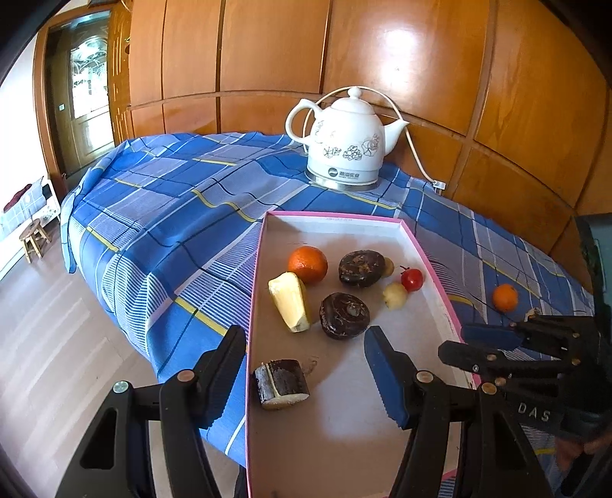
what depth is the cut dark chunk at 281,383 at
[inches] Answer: Roughly 5.4 in.
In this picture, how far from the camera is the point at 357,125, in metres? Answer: Roughly 0.345 m.
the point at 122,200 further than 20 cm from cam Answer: Yes.
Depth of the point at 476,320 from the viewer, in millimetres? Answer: Roughly 204 mm.
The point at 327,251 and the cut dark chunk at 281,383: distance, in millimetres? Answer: Roughly 179 mm.
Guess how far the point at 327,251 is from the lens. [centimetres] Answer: Roughly 28.4 cm.
